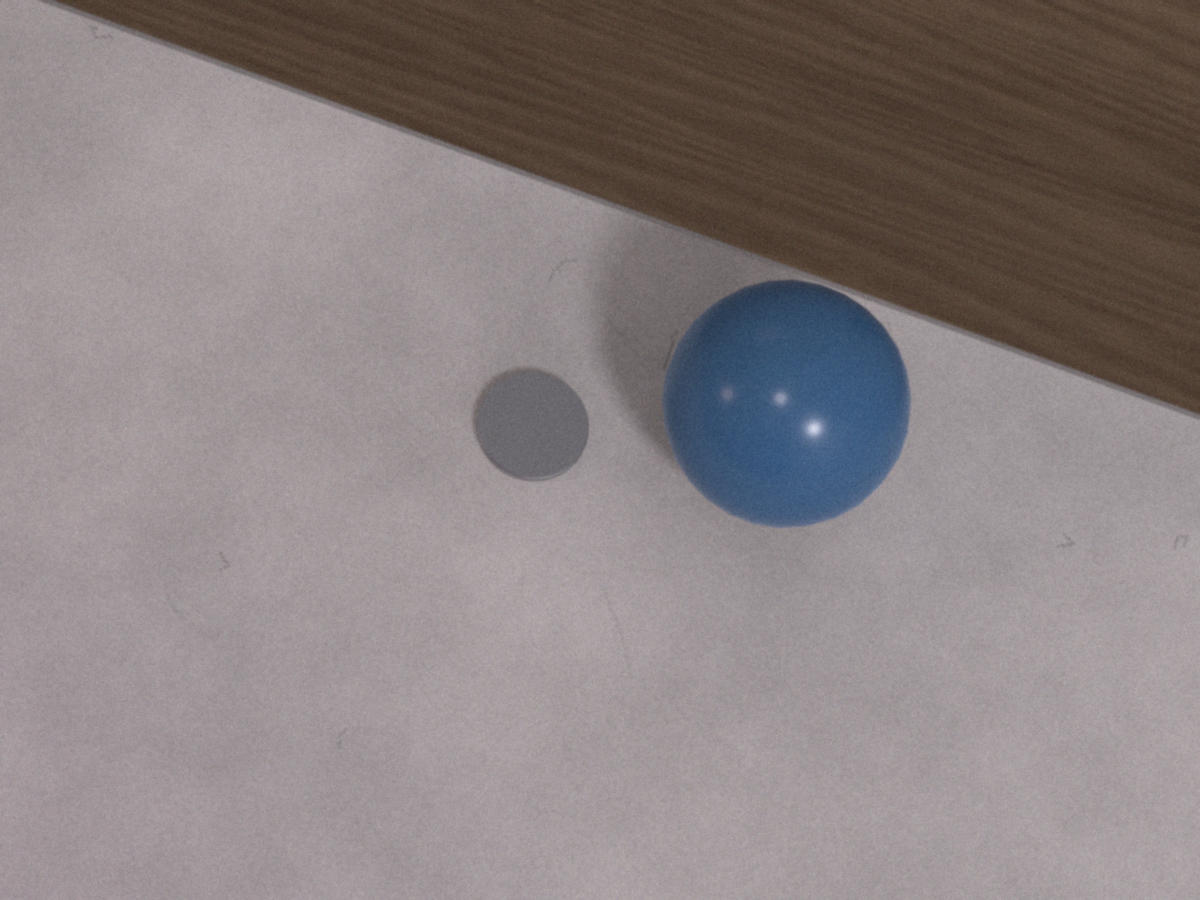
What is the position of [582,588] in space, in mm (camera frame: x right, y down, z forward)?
(-3, 24, 447)

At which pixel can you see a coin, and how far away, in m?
[532, 426], 0.453 m

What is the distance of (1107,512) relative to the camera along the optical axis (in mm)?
465

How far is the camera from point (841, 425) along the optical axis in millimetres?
420

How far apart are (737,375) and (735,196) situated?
3.112ft

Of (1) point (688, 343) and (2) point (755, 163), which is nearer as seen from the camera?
(1) point (688, 343)

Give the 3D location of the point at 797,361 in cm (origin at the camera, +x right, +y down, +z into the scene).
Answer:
(3.3, -1.5, 41.9)

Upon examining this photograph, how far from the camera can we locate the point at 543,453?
45.2cm

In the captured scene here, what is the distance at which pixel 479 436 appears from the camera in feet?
1.480

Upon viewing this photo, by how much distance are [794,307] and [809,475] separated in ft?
0.093

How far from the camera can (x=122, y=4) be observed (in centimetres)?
134.7

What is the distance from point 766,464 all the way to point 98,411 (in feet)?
0.387

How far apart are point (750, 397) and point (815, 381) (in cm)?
1.1

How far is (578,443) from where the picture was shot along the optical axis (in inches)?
17.84

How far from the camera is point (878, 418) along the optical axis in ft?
1.391

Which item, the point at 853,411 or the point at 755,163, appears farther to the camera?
the point at 755,163

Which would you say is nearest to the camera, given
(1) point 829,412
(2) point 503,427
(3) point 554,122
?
(1) point 829,412

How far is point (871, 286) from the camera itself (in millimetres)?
1355
